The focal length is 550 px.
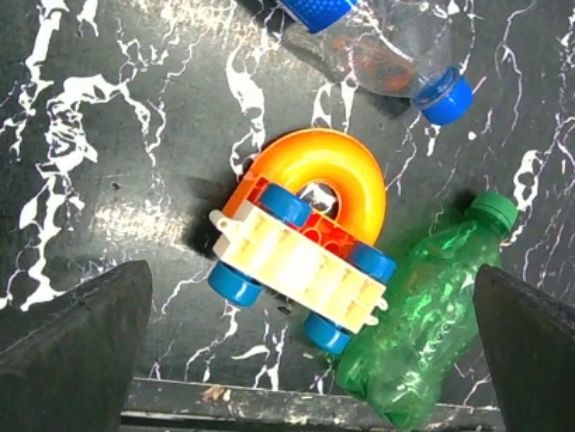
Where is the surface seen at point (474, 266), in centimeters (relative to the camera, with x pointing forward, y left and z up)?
(33.2, -11.5, -3.1)

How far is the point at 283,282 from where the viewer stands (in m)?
0.290

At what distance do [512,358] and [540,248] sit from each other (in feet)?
1.063

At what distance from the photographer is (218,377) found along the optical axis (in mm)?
342

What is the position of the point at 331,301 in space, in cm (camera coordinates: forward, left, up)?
(30.2, -2.4, -4.7)

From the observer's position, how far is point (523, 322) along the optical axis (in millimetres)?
113

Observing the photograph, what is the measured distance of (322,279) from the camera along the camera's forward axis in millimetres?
297

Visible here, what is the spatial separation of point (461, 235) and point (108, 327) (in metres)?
0.273

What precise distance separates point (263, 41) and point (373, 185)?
0.337ft

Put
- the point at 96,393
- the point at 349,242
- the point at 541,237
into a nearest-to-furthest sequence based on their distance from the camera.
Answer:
1. the point at 96,393
2. the point at 349,242
3. the point at 541,237

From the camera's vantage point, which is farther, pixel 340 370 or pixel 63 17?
pixel 340 370

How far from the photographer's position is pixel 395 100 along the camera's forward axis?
33.4 cm

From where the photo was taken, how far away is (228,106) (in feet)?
0.985

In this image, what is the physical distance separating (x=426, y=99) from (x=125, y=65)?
159 mm

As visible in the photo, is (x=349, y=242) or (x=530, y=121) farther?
(x=530, y=121)

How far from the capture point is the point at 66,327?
10.3cm

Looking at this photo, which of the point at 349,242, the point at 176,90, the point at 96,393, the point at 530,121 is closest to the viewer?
the point at 96,393

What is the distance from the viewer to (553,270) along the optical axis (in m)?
0.420

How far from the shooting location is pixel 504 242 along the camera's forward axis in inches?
15.52

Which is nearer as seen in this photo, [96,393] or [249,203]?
[96,393]

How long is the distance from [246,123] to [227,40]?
0.147ft

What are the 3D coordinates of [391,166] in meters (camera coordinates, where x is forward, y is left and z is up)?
(0.345, -0.066, 0.031)

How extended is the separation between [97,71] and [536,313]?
0.781 feet
